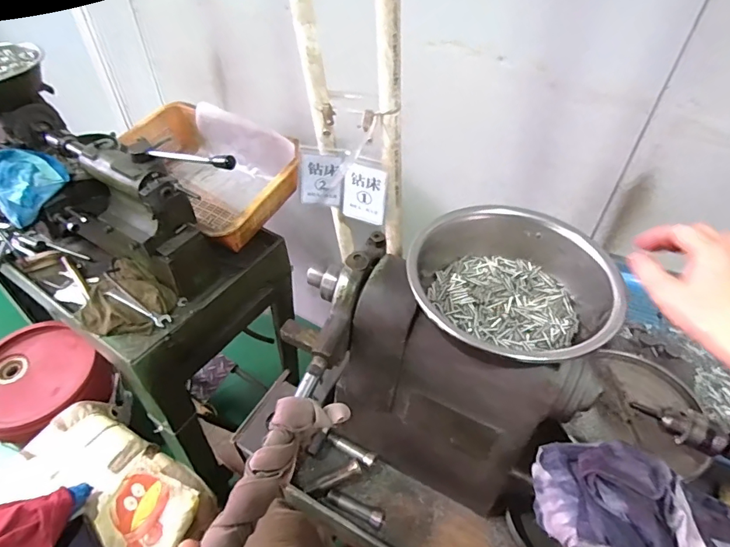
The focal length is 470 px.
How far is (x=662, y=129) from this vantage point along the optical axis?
27.72 inches

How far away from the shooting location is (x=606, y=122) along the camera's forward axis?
2.416ft

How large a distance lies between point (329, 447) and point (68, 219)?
1.823 ft

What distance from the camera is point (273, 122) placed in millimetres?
1079

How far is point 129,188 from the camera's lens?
2.314 feet

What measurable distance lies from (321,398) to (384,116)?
0.396 metres

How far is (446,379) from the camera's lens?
48.3 centimetres

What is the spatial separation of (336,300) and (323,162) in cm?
23.7

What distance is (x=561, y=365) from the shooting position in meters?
0.438

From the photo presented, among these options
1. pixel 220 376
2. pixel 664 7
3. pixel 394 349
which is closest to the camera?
pixel 394 349

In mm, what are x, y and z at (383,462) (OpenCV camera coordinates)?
(24, 260, 646)

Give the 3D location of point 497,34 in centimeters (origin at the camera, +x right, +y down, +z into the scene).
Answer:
(20.0, -36.6, 72.8)

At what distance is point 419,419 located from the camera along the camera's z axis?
1.795 feet

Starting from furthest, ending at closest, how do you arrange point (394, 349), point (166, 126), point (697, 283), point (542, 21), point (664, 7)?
point (166, 126)
point (542, 21)
point (664, 7)
point (394, 349)
point (697, 283)

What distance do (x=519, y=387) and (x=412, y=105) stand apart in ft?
2.167

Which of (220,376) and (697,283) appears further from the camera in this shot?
(220,376)

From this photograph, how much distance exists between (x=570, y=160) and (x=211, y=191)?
72.4 centimetres

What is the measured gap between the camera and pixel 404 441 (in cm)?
59.2

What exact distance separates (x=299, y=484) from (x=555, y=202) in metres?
0.647

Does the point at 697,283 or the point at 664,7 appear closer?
the point at 697,283

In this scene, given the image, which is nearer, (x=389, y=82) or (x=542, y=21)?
(x=389, y=82)

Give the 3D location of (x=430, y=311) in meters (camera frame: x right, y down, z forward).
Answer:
(0.053, 0.032, 0.391)

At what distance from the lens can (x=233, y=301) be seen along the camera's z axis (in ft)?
2.892
